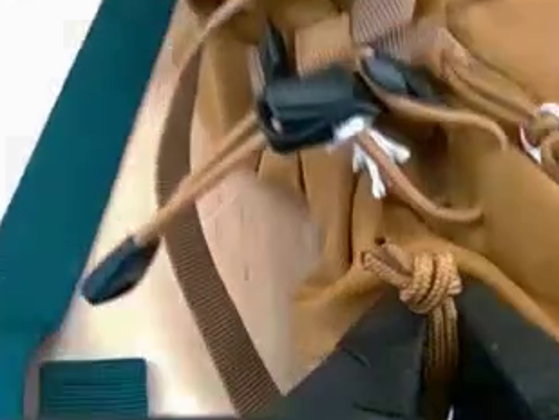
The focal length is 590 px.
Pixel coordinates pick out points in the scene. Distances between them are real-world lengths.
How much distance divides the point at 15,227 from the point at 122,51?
8.0 centimetres

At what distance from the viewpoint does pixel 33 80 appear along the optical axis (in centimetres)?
22.0

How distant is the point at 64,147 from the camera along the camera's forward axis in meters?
0.21

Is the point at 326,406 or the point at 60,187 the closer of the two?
the point at 326,406

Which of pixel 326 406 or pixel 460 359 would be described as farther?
pixel 460 359

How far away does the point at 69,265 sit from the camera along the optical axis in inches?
7.46

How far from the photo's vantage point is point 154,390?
0.18 metres

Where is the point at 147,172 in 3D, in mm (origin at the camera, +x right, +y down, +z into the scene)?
(-43, -13, 208)

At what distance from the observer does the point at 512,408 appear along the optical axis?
0.06 meters

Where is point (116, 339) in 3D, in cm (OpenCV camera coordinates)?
(-4.6, 3.8, 18.2)

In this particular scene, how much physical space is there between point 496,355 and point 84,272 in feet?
0.48

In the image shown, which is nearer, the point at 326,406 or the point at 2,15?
the point at 326,406

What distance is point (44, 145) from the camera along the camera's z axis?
20.7 cm

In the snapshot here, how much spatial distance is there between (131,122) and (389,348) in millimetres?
166

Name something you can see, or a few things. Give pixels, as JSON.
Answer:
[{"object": "black cord lock", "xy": [312, 107]}]

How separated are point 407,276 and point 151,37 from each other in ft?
0.60

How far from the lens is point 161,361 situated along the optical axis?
180mm

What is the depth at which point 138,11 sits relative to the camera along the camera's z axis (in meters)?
0.24
